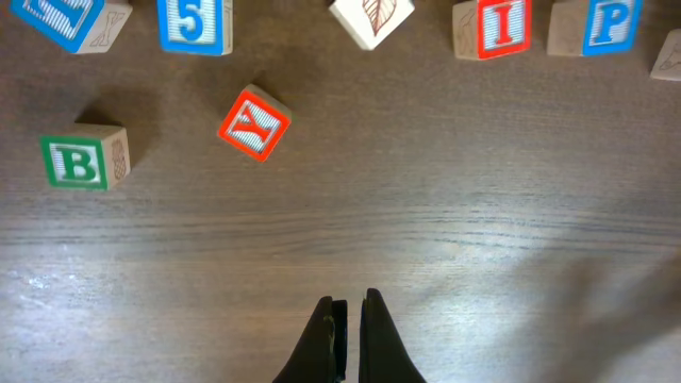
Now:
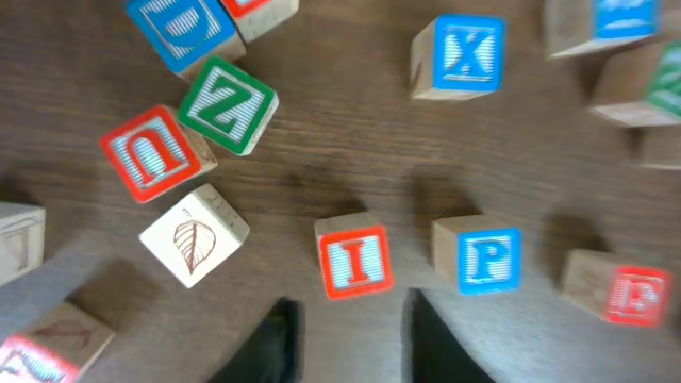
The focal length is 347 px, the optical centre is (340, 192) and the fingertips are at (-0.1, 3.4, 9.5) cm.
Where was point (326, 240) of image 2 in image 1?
[481, 5]
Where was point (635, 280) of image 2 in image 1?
out of view
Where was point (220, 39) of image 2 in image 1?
out of view
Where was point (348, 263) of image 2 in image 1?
[497, 26]
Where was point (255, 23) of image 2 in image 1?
out of view
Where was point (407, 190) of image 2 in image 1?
out of view
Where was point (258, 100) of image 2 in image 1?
out of view
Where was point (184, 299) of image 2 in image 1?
[344, 81]
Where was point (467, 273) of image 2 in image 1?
[591, 37]
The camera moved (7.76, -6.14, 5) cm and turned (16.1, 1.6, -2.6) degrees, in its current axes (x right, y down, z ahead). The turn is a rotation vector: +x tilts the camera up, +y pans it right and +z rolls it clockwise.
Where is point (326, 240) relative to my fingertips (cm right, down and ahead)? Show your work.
Same point in image 1: (481, 5)
Lens distortion: small
Corrected for the turn = (481, 5) rotated by (-16.1, -1.6, 2.6) degrees = (462, 123)
Shift in x = 462 - 326 = 136 px
Pixels from centre = 462 - 340 = 122 px
Depth = (focal length × move right - pixels from centre × move ahead) / shift = (347 × 7.76 - 122 × 5) / 136 = (2692.72 - 610) / 136 = 2082.72 / 136 = 15.3 cm
Right of the camera = (x - centre x) × depth / focal length = (326 - 340) × 15.3 / 347 = -0.6 cm
Down from the camera = (y - centre y) × depth / focal length = (240 - 192) × 15.3 / 347 = 2.1 cm
From the fingertips = (right, down, depth) - fingertips = (-0.6, 2.1, 15.3) - (-0.1, 3.4, 9.5) = (-0.5, -1.3, 5.8) cm
Between the fingers? no
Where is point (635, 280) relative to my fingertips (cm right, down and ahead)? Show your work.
Same point in image 1: out of view, so can't triangulate
Estimated depth ≈ 17.1 cm
Right of the camera ≈ 14.8 cm
Down from the camera ≈ 4.4 cm
From the fingertips = (right, down, depth) - fingertips = (14.8, 4.4, 17.1) - (-0.1, 3.4, 9.5) = (14.9, 1.0, 7.6) cm
Between the fingers? no
